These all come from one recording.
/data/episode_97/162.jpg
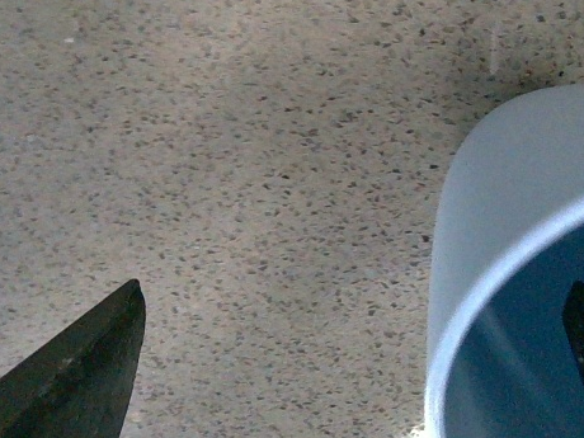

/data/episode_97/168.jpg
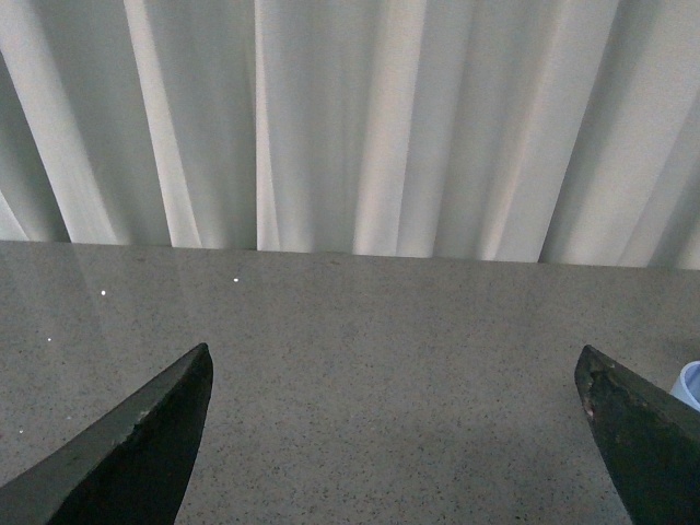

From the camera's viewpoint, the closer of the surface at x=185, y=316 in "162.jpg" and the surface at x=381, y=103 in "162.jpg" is the surface at x=381, y=103 in "162.jpg".
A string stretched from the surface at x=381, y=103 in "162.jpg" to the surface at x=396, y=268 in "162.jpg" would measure 6.0 cm.
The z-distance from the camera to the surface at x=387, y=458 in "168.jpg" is 38.0 cm.
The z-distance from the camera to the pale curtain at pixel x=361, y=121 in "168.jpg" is 59.2 cm.
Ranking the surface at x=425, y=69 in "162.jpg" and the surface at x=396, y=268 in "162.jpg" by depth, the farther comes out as the surface at x=396, y=268 in "162.jpg".
